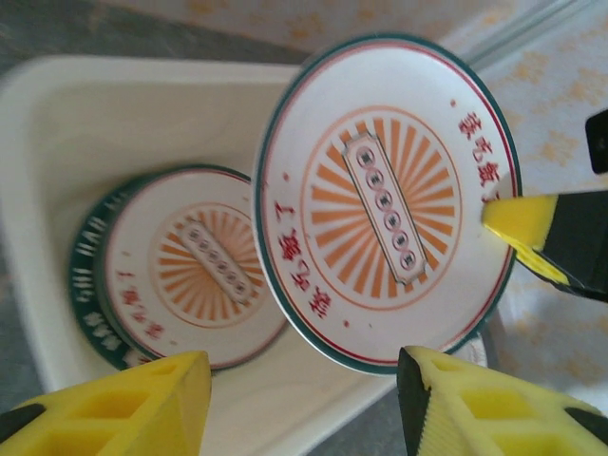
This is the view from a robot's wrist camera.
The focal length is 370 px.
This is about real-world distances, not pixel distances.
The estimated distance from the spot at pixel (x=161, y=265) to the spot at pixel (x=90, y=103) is 0.157 m.
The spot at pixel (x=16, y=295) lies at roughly 0.287 m from the camera.
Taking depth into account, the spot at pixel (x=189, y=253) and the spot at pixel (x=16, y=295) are 0.133 m apart.
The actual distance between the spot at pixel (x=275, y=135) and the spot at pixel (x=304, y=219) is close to 0.042 m.
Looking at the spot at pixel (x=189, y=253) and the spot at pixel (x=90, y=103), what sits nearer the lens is the spot at pixel (x=90, y=103).
